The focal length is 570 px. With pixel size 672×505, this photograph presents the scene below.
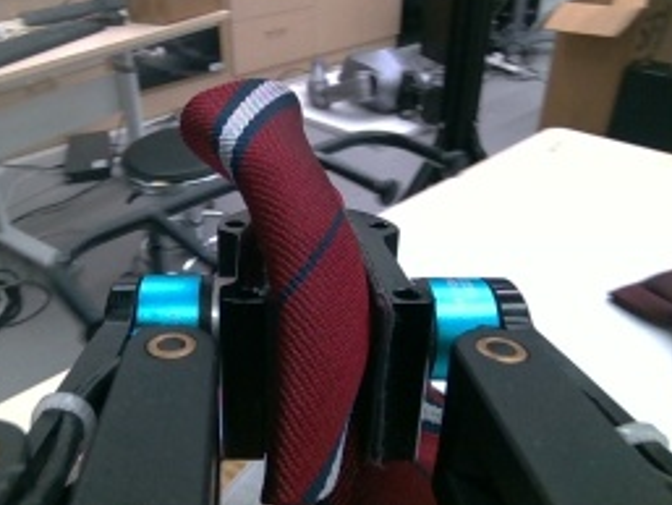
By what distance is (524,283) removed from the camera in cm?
51.4

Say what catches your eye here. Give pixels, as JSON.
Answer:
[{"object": "tie", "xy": [296, 310]}]

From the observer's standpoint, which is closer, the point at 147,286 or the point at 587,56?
the point at 147,286

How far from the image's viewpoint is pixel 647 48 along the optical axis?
2.244 m

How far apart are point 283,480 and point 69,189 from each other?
2215 mm

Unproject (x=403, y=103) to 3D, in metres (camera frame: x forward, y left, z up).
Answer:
(2.573, -0.292, 0.664)

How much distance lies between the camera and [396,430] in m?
0.089

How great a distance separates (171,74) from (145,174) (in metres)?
1.675

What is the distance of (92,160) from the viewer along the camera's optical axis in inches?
84.45

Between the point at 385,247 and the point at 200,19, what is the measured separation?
163.5 cm

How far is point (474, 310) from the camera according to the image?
0.087 meters

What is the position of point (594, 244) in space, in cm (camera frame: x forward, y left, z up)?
(57.0, -23.7, 0.8)

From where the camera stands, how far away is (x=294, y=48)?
3092mm

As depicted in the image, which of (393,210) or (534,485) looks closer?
(534,485)

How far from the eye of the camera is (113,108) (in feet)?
6.219

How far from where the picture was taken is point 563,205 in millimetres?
635

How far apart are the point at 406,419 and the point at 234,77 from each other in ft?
9.882

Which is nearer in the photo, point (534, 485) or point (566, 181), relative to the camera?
point (534, 485)
